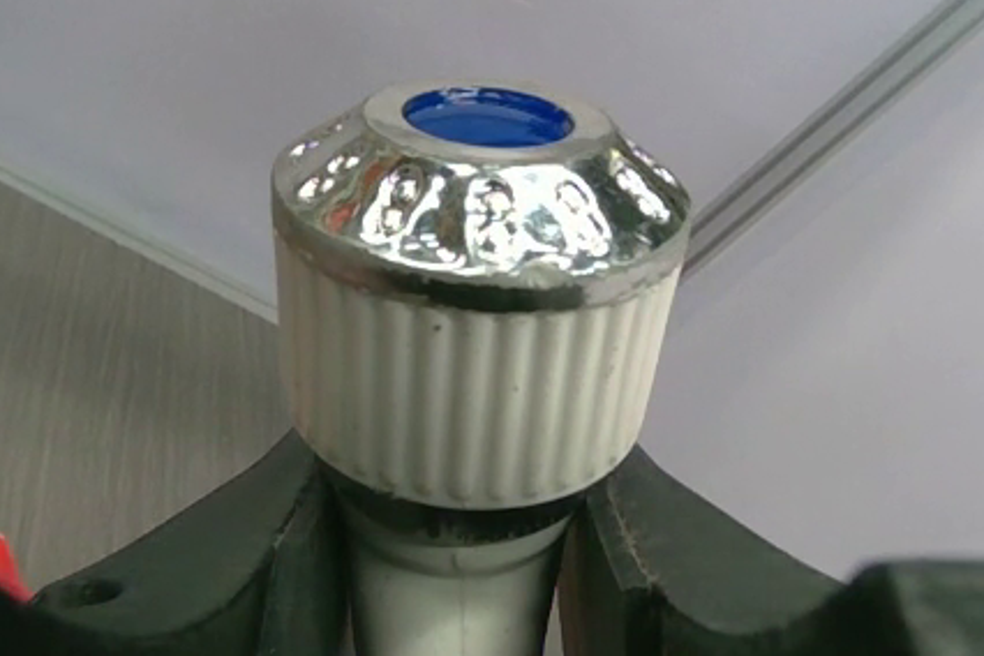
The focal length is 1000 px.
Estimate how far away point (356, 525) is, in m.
0.105
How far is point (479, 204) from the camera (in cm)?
8.6
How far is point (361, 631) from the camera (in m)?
0.112
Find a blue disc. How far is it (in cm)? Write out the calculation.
Position in the image: (479, 116)
Endpoints: (405, 117), (571, 117)
Size in pixels = 571 - 405 = 166 px
Real size ≈ 1.7 cm
Distance = focal length · real size / size in pixels = 1000 · 1.7 / 166 = 10.2 cm
